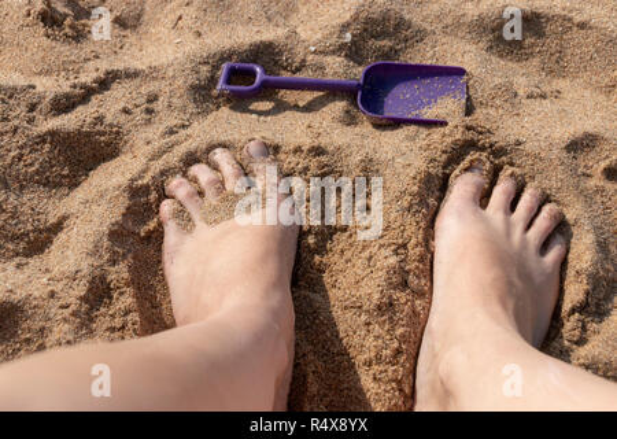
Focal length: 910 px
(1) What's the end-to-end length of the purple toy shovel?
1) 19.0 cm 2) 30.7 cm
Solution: 1) 19.0 cm
